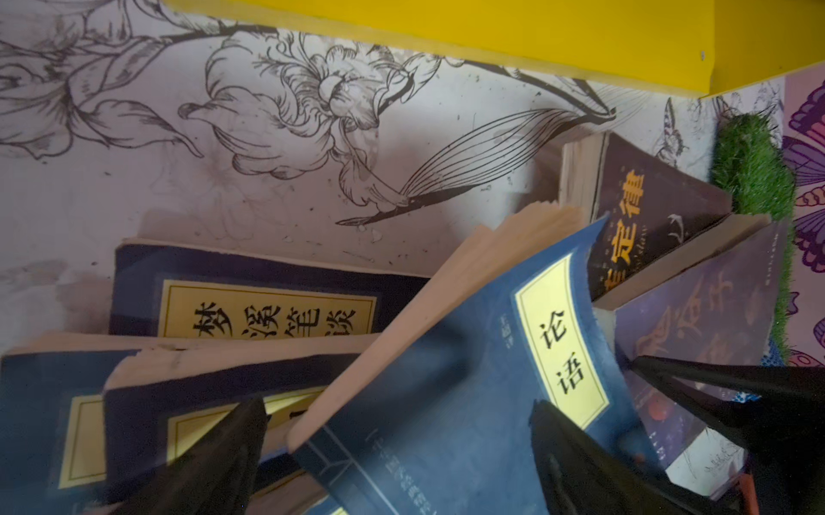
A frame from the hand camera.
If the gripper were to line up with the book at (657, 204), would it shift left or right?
Should be right.
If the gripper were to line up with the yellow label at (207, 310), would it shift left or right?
Should be left.
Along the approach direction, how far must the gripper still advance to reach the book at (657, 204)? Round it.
About 13 centimetres.
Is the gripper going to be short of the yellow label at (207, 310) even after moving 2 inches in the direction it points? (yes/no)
no
